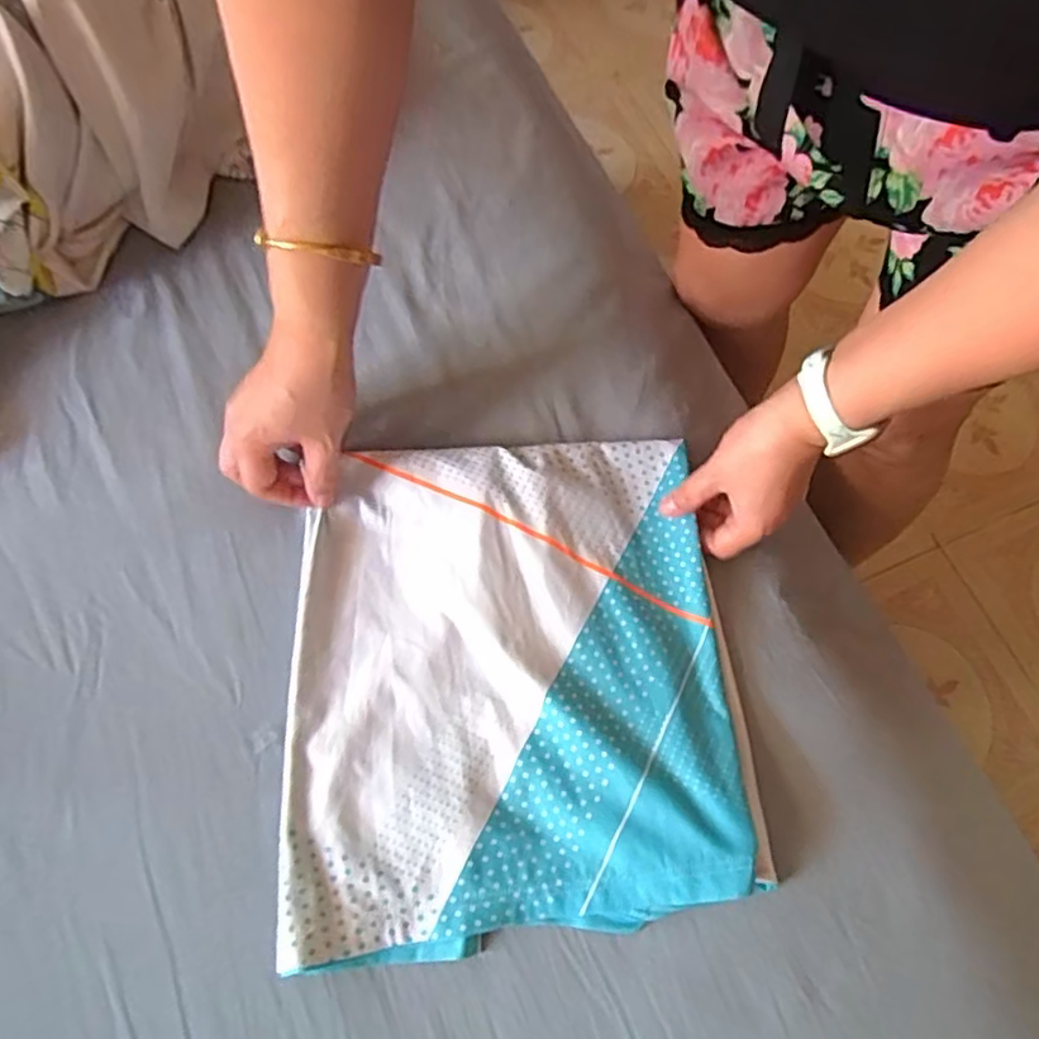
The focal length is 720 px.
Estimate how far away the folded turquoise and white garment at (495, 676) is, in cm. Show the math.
Edge pixels: (468, 446), (468, 957)
Physical span ≈ 35.4 cm
Apparent span = 957 − 446 = 511 px
Depth = focal length × physical span ÷ apparent span = 720 × 35.4 ÷ 511 = 49.9 cm
